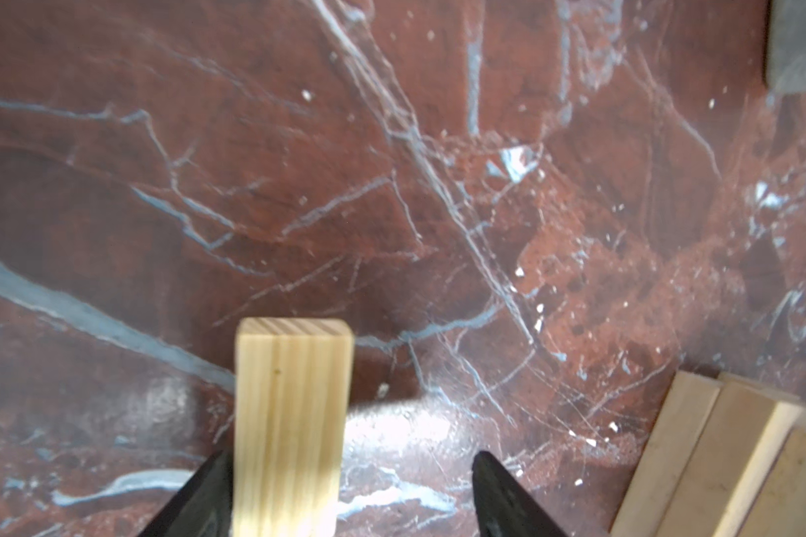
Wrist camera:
In the camera's view, which way would the stray pale block at x=294, y=354 need to slide to line up with the pale wood block at x=693, y=391: right or left? Right.
To keep the pale wood block at x=693, y=391 in the shot while discarding one half, right or left, which half goes? Left.
